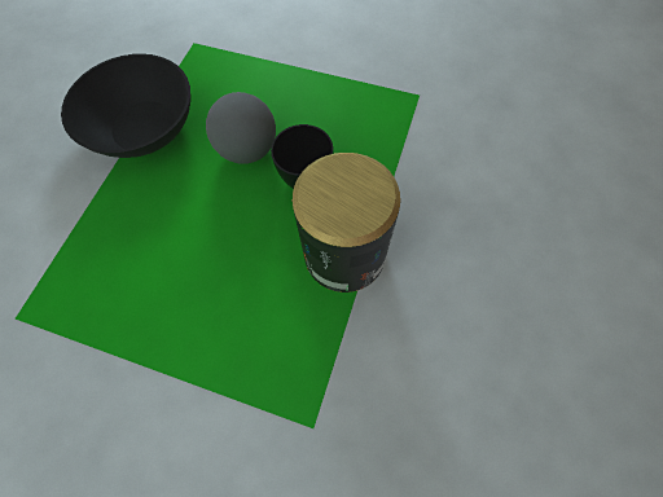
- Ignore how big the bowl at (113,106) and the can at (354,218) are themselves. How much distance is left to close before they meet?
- about 16.3 cm
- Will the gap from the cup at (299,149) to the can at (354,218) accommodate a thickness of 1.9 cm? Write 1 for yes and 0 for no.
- 1
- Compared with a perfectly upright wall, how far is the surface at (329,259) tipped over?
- about 0 degrees
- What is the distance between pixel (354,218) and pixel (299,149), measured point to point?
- about 16.4 cm
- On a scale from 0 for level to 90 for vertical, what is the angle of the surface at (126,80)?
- about 55 degrees
